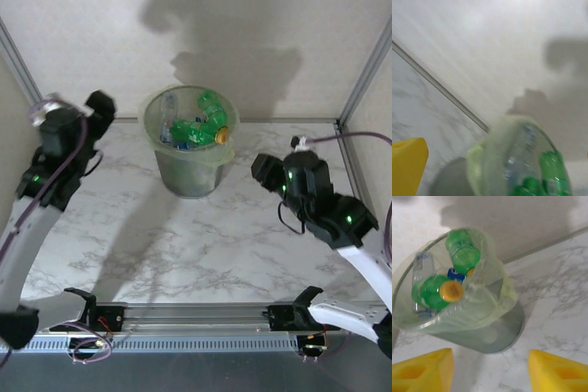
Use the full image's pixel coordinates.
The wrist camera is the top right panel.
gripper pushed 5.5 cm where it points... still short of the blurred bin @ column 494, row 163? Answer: yes
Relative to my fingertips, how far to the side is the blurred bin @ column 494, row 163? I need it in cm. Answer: Close to 2.1 cm to the left.
